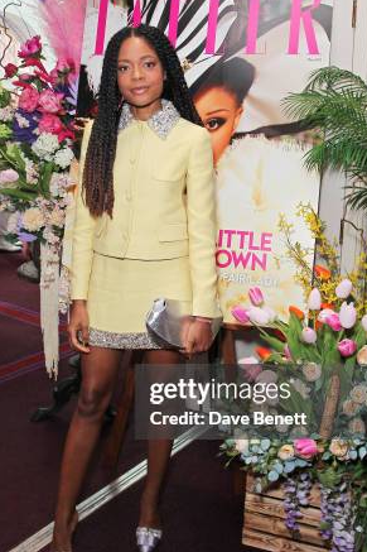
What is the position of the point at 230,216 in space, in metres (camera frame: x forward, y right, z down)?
(2.32, 0.16, -0.20)

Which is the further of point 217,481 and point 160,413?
point 217,481

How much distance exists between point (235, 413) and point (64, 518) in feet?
1.94

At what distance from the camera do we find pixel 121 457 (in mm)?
2740

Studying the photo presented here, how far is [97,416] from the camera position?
6.38 ft

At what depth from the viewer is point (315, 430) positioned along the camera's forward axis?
200cm

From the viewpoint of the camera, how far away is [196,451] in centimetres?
283

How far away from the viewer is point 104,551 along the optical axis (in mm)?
2125

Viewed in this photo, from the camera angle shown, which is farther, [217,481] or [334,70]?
[217,481]

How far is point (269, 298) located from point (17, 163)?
108cm

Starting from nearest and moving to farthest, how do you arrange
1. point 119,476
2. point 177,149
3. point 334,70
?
point 177,149 → point 334,70 → point 119,476

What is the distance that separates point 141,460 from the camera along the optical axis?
8.95 ft

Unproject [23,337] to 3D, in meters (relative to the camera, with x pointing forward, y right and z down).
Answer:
(4.21, -0.98, 0.38)

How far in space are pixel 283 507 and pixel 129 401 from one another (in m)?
0.72

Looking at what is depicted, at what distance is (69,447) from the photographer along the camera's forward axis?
1.94 m

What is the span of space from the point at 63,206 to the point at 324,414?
121 centimetres

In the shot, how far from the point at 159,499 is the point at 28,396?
1.40 meters

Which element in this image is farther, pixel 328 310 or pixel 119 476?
pixel 119 476

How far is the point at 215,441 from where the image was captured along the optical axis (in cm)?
296

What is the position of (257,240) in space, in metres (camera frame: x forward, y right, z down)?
(2.29, 0.25, -0.12)

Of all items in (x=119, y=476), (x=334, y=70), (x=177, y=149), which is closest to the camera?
(x=177, y=149)

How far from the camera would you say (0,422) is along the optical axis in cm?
303

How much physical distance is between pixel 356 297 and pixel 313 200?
0.35 m
